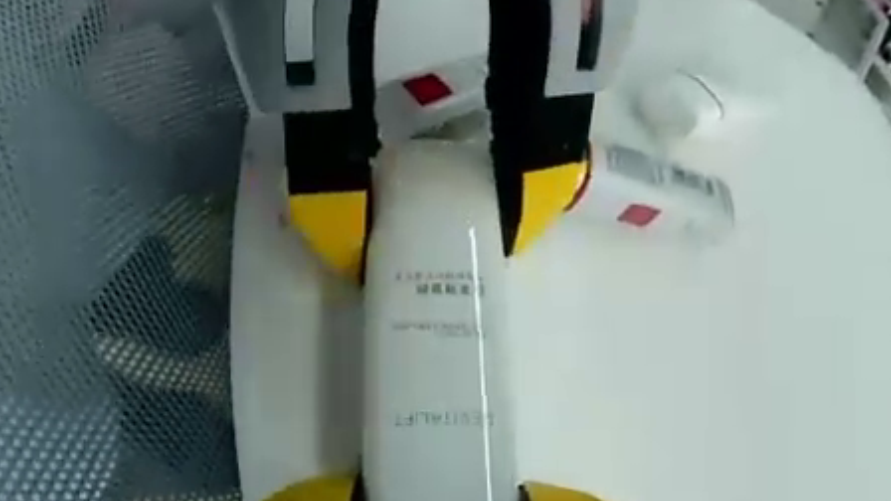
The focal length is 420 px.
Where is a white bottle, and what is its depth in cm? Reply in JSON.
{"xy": [442, 488], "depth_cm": 8.9}
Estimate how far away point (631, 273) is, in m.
0.166
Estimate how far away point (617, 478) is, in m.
0.135
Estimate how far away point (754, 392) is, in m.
0.158
